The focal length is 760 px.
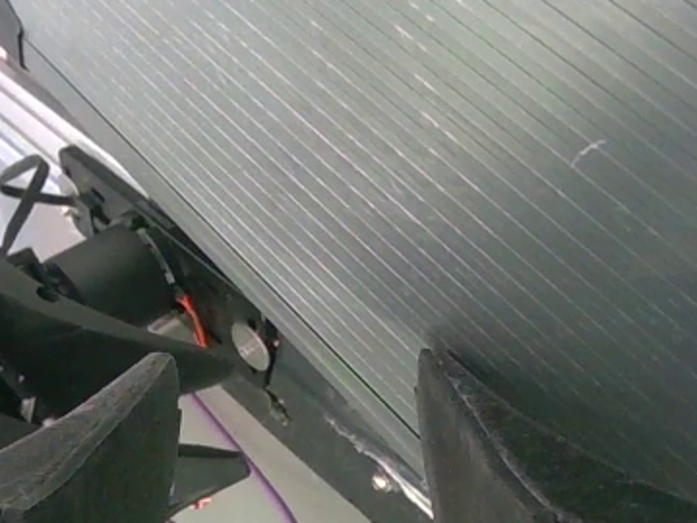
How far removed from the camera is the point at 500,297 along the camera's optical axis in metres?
0.125

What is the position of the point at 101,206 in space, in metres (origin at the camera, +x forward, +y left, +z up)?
(0.476, 0.156, 0.035)

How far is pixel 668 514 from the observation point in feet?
0.229

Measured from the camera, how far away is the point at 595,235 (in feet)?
0.345

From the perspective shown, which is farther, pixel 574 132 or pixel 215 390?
pixel 215 390

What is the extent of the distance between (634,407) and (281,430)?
0.358m

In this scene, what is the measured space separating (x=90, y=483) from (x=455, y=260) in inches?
2.66

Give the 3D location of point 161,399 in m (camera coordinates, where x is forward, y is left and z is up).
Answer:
(0.129, 0.032, -0.024)

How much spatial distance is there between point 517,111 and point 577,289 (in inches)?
1.10

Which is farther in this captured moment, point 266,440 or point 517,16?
point 266,440

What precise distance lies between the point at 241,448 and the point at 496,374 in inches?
16.07

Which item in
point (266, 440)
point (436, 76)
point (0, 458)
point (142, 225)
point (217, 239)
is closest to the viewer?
point (0, 458)

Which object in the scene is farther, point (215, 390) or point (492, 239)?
point (215, 390)

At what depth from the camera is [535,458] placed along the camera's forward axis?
0.089 meters

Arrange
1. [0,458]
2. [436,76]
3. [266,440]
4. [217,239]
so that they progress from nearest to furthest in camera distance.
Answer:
1. [0,458]
2. [436,76]
3. [217,239]
4. [266,440]

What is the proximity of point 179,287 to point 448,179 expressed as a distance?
350 mm

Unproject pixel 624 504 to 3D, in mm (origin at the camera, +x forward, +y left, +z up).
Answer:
(73, -26, -23)

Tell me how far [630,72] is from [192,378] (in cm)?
24.2

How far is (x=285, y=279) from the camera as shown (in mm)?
147

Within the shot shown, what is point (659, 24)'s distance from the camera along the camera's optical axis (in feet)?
0.279

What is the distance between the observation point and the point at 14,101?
0.505 m

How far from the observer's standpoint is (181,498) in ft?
0.872

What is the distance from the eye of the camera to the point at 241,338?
1.383ft
